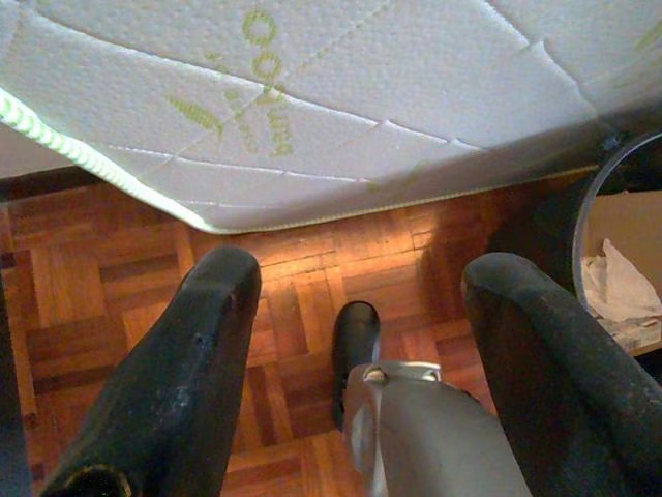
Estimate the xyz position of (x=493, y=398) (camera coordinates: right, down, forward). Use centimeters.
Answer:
(3.6, 3.3, 9.2)

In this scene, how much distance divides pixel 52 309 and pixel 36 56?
572 millimetres

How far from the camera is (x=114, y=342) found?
0.626 metres

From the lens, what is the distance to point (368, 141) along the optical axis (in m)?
0.342

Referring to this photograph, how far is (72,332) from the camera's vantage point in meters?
0.627

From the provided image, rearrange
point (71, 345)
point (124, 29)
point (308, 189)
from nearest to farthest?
1. point (124, 29)
2. point (308, 189)
3. point (71, 345)

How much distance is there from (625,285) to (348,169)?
394 mm

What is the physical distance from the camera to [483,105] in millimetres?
317

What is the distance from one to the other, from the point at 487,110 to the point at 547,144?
7.29 inches

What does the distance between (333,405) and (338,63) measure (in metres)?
0.529

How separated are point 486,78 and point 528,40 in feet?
0.124

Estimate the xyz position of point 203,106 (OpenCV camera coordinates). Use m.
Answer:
(-0.072, -0.080, 0.232)

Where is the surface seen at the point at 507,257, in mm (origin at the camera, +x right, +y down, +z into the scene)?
(39, 2, 93)

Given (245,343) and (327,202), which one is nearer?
(245,343)

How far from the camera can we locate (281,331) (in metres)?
0.634

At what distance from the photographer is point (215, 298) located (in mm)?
74

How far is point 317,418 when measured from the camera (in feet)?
2.067

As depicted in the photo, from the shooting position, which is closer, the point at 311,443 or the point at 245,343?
the point at 245,343

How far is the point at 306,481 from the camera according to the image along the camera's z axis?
62.2 centimetres

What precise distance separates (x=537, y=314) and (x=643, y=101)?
1.444 feet

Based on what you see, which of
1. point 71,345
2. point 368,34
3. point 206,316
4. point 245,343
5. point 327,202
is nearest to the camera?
point 206,316

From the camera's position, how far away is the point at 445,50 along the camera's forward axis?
22.3 cm

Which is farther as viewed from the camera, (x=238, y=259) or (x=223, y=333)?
(x=238, y=259)
